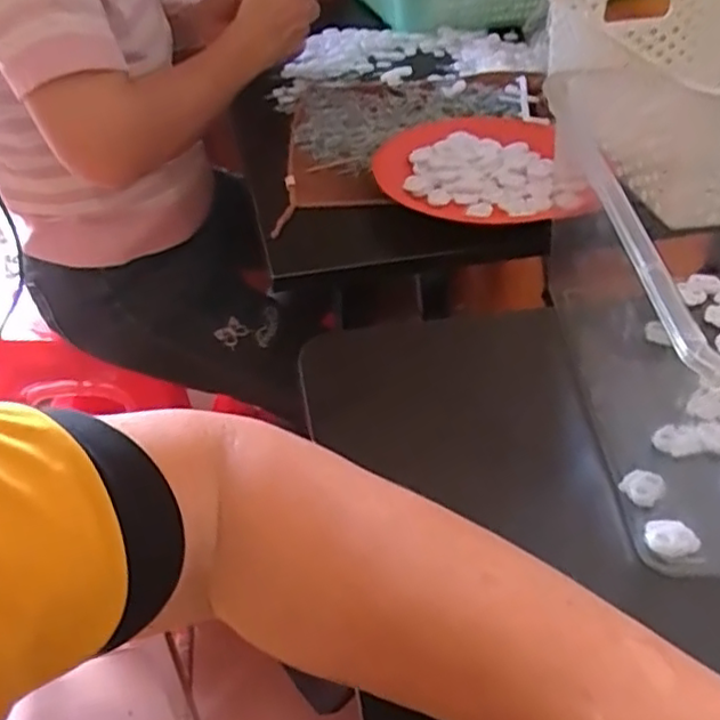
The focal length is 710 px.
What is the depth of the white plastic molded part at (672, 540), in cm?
34.3
